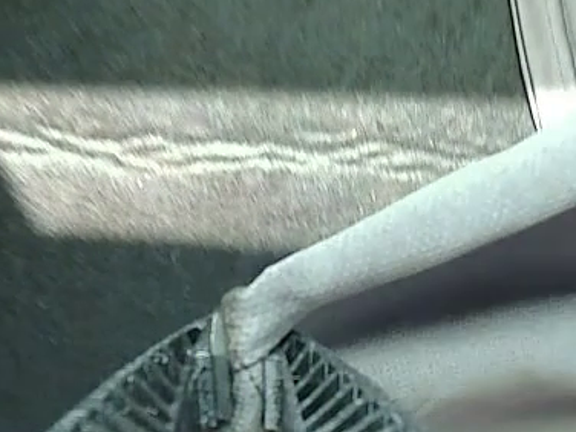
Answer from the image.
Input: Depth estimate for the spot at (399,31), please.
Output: That's 10 inches.
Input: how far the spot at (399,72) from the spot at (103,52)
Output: I get 4 inches.
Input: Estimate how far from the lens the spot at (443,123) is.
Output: 10 inches from the camera.
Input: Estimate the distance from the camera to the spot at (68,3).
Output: 11 inches or so.
